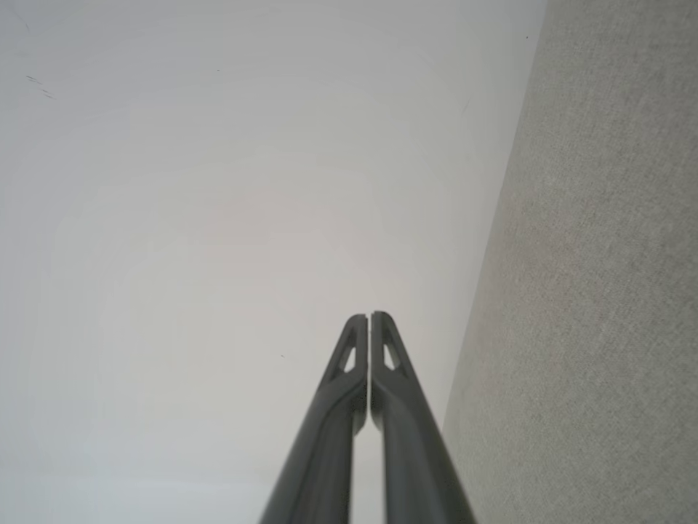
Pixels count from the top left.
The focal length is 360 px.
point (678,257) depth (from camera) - 14.8 centimetres
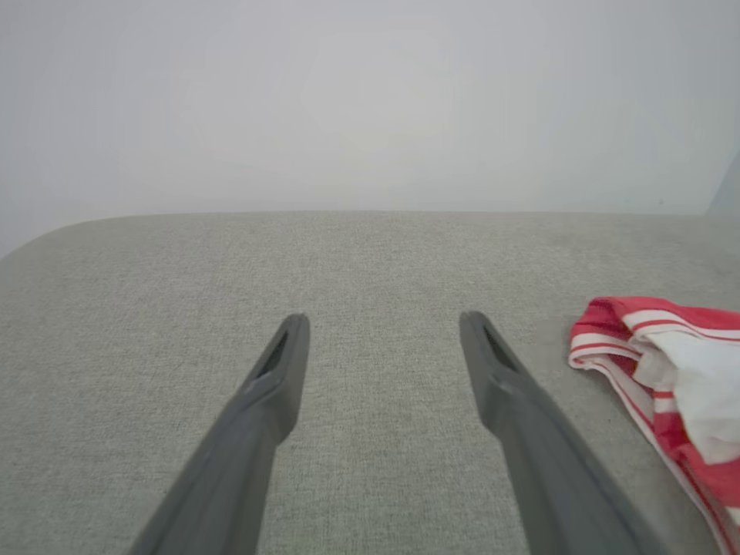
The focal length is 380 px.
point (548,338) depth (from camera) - 25.2 centimetres
